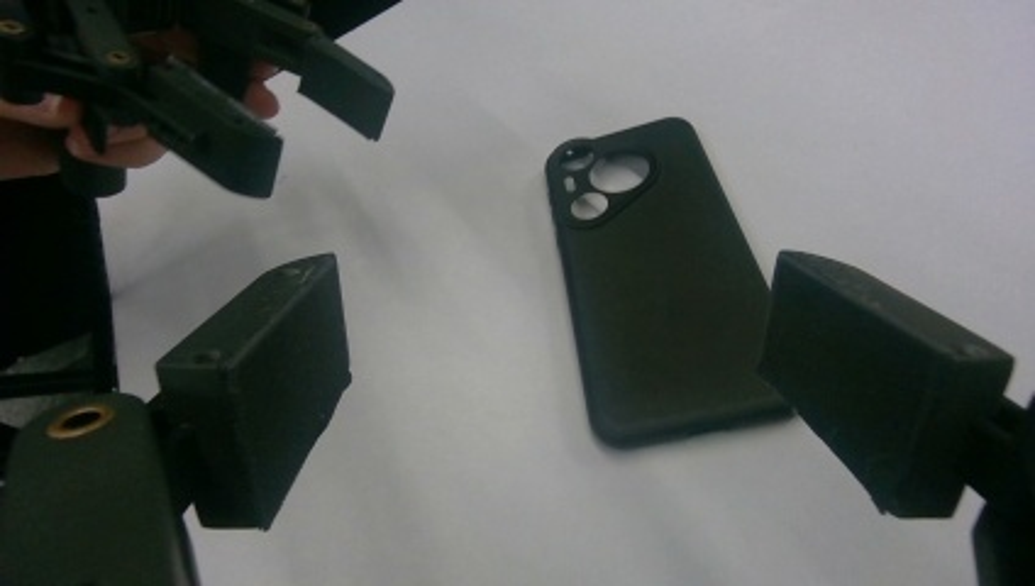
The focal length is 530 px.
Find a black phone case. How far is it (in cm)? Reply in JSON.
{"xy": [662, 274], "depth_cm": 22.0}
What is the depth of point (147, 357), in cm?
29.2
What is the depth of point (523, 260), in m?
0.258
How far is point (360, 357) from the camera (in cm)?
25.1
